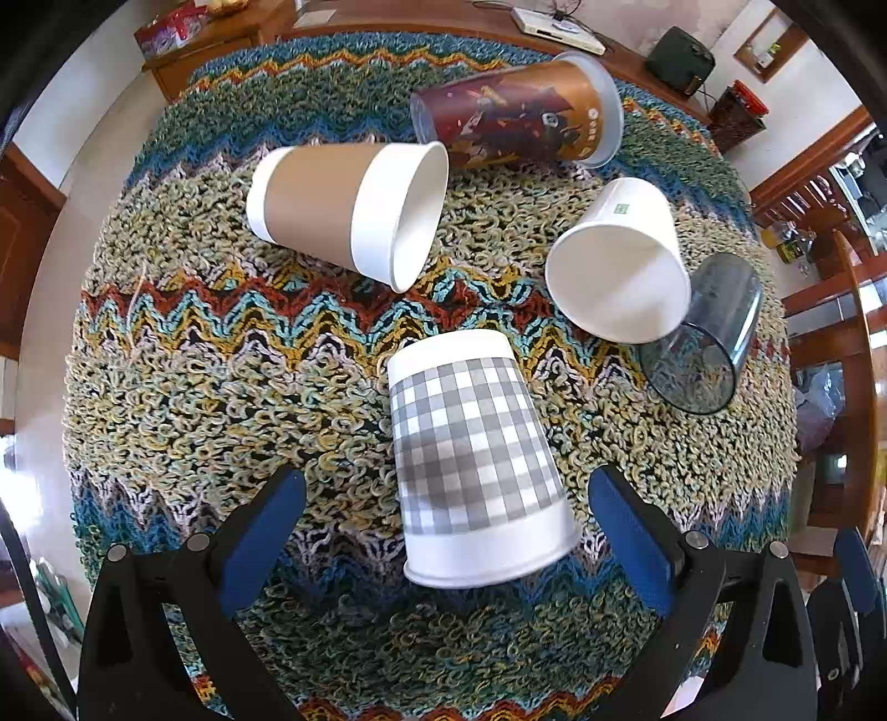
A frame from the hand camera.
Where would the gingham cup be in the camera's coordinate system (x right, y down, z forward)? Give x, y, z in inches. (0.5, 1.7, 3.9)
